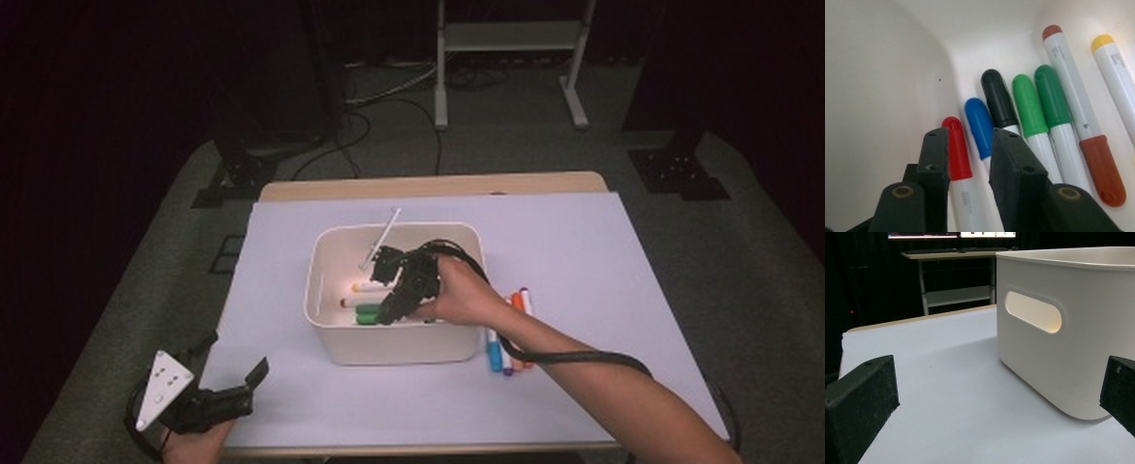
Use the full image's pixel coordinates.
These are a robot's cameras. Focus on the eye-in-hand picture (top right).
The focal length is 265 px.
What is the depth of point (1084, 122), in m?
0.177
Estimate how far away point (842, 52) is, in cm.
10.3
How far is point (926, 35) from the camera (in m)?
0.188
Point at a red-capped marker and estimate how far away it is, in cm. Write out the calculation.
Location: (958, 148)
Edges: (951, 116), (961, 179)
Apparent size = √((961 - 951)² + (179 - 116)²) = 64 px
Actual size ≈ 4.6 cm
Distance from the camera = focal length · actual size / apparent size = 265 · 4.6 / 64 = 19.0 cm
